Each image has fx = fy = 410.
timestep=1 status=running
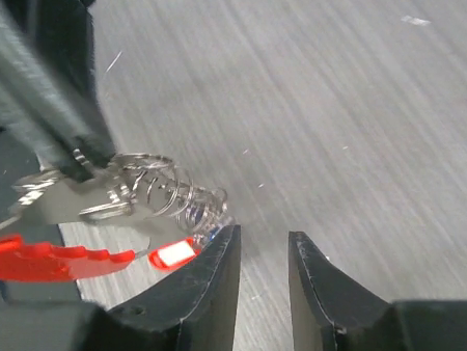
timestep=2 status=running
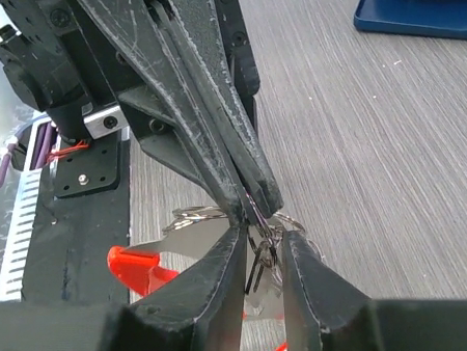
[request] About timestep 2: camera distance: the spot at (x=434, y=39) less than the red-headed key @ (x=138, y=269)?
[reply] nope
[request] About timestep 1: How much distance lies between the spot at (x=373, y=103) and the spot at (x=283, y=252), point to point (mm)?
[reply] My estimate is 151 mm.
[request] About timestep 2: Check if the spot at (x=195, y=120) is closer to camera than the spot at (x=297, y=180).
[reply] yep
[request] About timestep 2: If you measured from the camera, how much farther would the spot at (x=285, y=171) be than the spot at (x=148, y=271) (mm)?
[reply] 243 mm.
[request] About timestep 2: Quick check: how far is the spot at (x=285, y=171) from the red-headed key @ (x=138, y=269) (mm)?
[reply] Approximately 264 mm.
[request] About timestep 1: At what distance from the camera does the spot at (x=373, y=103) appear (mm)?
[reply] That's 349 mm.
